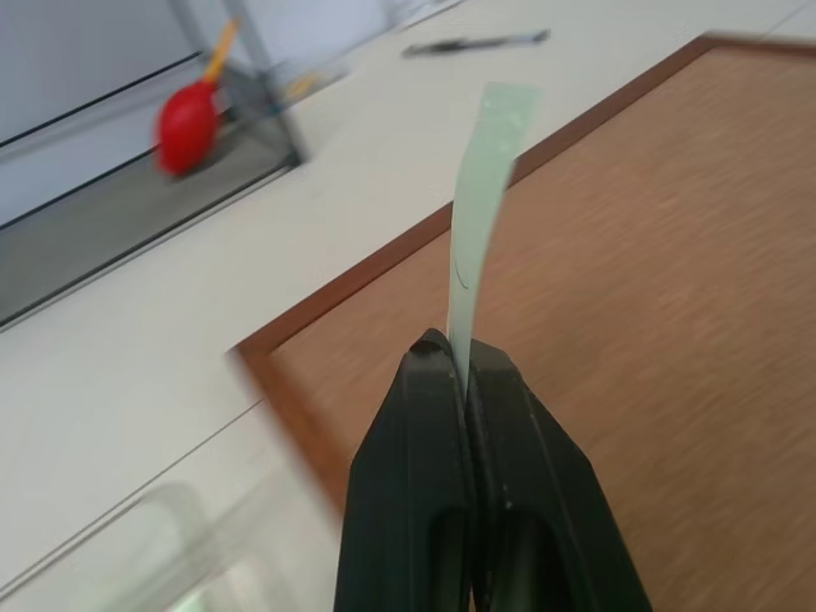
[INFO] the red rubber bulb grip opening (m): 0.047
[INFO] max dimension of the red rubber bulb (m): 0.068
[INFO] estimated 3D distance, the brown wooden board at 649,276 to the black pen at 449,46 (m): 0.406
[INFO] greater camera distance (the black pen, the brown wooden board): black pen
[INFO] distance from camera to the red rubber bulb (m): 0.410
